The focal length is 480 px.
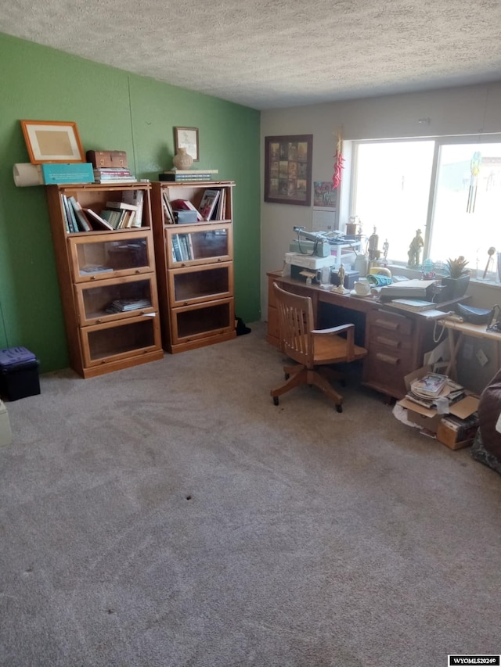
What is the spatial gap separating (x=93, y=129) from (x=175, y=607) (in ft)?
11.2

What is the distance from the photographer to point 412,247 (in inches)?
147

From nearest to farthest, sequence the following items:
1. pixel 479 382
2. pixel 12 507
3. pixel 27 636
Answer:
pixel 27 636 < pixel 12 507 < pixel 479 382

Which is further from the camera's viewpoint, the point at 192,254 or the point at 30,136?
the point at 192,254

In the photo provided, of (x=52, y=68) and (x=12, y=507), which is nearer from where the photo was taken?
(x=12, y=507)

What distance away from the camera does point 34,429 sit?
3109 mm

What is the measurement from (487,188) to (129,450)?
116 inches

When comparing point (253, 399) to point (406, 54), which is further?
point (253, 399)

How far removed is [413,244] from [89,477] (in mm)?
2828

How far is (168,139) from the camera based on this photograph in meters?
4.24

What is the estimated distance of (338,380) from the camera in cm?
375

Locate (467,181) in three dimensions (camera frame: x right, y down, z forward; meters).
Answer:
(1.54, -1.09, 3.43)

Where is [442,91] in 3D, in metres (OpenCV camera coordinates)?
(1.34, -1.68, 3.36)

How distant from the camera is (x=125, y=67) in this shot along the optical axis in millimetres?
3748

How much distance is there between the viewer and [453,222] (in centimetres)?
358

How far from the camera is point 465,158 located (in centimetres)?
341

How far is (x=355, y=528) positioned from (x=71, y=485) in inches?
58.1

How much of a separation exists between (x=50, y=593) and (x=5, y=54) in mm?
3359

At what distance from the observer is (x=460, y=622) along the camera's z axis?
1.76 m

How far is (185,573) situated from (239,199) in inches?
146

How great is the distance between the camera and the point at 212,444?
9.61 feet

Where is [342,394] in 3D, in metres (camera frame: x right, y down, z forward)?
(0.68, 0.45, 3.56)

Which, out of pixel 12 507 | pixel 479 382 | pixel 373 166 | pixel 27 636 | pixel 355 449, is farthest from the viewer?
pixel 373 166
